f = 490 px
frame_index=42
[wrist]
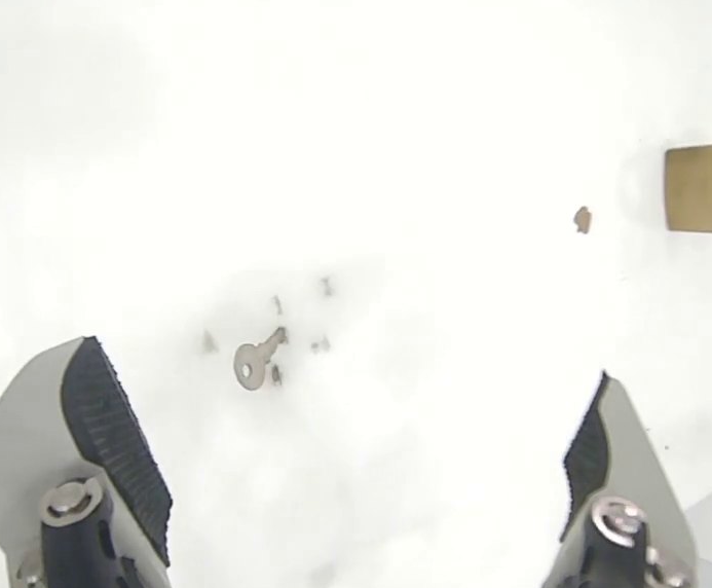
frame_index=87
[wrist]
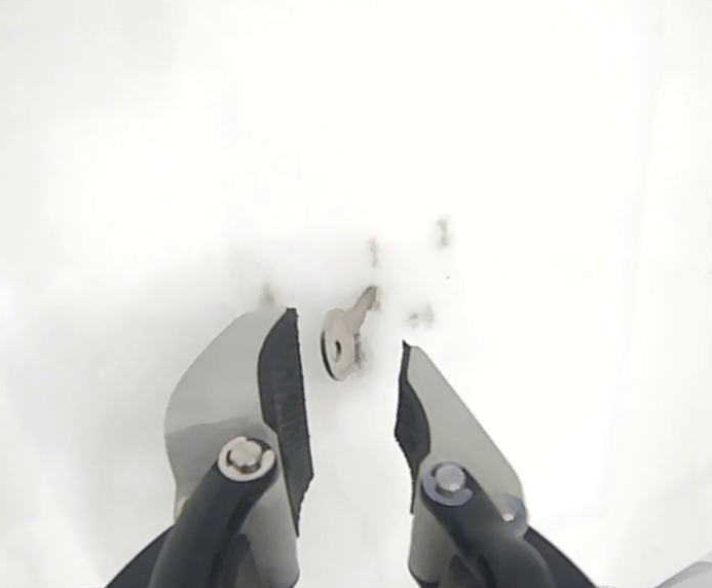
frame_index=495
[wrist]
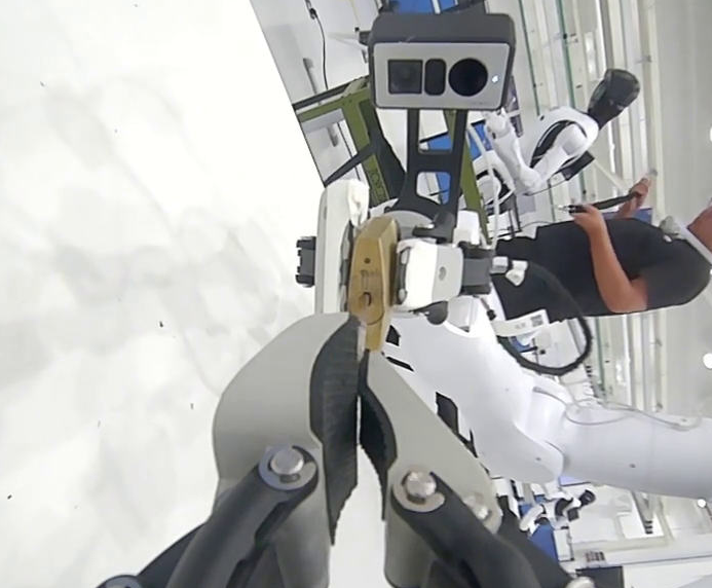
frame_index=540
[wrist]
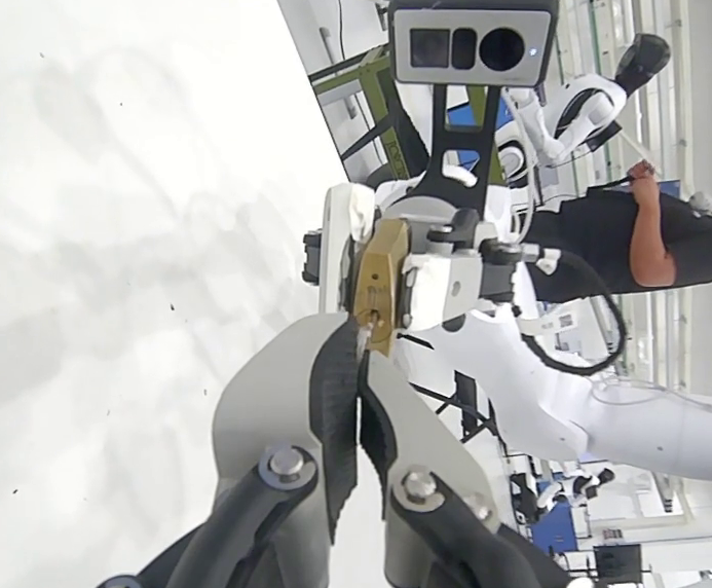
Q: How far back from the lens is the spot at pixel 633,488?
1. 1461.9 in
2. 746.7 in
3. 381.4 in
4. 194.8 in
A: 4
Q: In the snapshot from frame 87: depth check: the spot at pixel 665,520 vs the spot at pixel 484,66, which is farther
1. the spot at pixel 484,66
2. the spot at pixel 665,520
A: 2
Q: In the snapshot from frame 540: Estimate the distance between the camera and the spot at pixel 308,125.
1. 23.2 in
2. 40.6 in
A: 1
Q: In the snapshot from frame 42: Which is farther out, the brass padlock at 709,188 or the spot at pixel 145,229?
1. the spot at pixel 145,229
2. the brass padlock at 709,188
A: 2
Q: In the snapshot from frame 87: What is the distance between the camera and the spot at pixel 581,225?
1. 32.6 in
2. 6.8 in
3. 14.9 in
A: 2
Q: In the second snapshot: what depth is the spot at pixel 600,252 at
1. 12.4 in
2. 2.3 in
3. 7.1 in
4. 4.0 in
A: 3
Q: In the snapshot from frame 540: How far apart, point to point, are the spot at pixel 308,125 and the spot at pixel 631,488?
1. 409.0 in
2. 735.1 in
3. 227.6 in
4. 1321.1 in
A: 3
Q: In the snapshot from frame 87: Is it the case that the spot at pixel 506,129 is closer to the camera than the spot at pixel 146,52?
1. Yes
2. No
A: 2
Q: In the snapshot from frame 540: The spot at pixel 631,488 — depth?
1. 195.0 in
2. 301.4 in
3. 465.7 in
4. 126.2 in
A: 1
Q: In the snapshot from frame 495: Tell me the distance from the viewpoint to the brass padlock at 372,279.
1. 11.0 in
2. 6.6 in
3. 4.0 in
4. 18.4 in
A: 2
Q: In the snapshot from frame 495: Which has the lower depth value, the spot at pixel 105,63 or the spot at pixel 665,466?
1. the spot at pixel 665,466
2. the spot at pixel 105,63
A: 2
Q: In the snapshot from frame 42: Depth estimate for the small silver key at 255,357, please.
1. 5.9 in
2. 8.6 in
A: 2
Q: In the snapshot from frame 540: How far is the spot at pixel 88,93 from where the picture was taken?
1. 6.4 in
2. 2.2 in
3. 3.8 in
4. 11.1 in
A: 4
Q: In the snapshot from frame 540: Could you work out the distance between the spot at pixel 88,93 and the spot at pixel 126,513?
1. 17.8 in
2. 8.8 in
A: 2
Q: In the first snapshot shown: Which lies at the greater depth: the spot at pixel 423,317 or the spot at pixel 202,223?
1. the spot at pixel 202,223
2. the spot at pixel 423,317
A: 2
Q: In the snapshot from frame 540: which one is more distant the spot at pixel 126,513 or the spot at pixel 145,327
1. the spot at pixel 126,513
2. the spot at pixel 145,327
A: 2
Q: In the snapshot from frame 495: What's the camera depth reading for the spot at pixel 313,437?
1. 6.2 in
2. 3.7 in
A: 2
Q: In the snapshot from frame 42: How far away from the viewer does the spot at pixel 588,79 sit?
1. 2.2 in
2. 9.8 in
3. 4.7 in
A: 2
